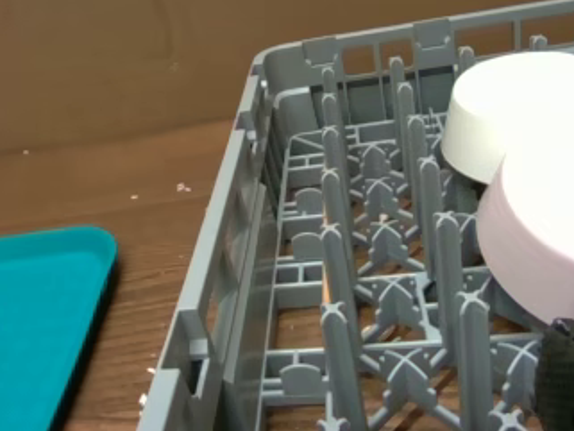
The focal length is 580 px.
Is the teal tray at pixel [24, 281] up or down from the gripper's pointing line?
Down
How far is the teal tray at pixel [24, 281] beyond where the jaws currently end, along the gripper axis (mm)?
284 millimetres
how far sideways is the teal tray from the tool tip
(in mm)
Left 183 millimetres
